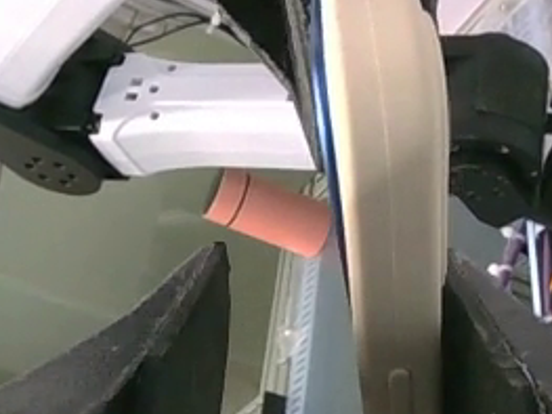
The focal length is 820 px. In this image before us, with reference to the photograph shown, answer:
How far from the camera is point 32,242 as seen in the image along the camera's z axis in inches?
63.38

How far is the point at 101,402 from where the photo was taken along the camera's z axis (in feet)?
0.26

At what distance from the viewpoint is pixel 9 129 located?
486 millimetres

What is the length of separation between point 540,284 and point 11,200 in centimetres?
122.2

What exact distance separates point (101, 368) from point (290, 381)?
788mm

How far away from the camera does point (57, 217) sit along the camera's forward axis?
62.06 inches

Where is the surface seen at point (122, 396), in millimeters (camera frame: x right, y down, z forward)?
(-15, 18, 83)

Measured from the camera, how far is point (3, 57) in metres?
0.45

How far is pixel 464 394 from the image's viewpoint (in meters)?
0.10

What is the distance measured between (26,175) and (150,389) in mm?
467

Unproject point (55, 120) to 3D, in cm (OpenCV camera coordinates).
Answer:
(-13.1, -5.2, 50.0)

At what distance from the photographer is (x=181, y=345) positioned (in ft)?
0.33

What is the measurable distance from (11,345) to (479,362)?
6.134 ft

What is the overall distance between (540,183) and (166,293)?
0.35 metres

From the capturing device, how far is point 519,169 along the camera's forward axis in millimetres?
415

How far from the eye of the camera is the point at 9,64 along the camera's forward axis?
1.479ft

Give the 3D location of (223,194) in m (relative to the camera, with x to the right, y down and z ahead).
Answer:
(-0.054, -0.014, 0.880)
